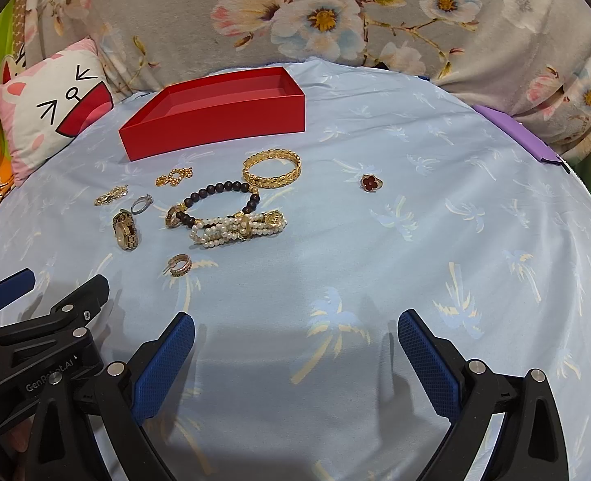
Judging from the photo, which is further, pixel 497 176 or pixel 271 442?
pixel 497 176

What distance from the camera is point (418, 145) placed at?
0.928 ft

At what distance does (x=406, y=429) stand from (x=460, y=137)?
0.410m

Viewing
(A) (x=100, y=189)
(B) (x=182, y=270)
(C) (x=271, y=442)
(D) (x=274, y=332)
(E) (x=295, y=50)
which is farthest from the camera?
(E) (x=295, y=50)

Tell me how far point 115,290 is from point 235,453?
0.135 m

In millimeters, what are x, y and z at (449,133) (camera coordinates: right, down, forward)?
(247, -174, 326)

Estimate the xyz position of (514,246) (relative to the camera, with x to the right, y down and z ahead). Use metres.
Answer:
(0.197, 0.005, 0.164)

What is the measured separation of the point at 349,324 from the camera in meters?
0.131

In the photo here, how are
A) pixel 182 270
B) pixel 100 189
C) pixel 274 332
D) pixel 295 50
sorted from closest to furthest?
pixel 274 332 → pixel 182 270 → pixel 100 189 → pixel 295 50

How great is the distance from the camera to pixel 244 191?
8.39 inches

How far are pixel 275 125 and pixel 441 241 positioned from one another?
0.228m

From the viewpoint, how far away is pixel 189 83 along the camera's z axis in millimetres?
388

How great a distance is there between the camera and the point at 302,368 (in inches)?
4.50

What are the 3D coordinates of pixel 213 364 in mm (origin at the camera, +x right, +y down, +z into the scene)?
(-43, 64, 116)

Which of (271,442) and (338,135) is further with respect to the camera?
(338,135)

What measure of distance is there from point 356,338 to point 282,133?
10.12 inches

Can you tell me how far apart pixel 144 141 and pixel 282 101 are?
7.15 inches

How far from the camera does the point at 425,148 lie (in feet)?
0.916

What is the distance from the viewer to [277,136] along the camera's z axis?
0.292 metres

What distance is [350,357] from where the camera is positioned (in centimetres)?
11.7

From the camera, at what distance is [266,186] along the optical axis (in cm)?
21.6

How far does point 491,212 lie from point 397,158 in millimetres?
119
